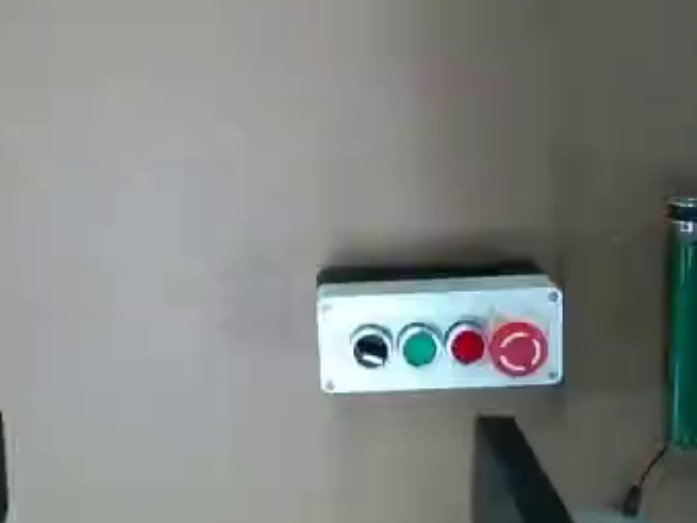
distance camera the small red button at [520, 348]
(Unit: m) 0.545 m.
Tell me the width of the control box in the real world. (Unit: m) Just about 0.080 m.
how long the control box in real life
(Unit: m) I make the control box about 0.168 m.
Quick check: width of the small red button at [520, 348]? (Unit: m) I'd say 0.039 m.
